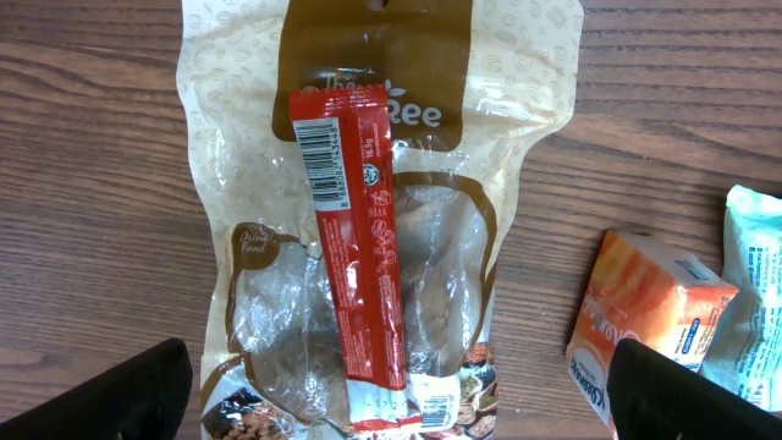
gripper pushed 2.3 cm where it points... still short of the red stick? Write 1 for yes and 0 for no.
1
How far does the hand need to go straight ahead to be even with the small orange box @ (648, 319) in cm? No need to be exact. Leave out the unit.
4
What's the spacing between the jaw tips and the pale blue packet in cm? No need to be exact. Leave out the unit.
16
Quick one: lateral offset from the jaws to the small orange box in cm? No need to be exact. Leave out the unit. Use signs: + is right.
10
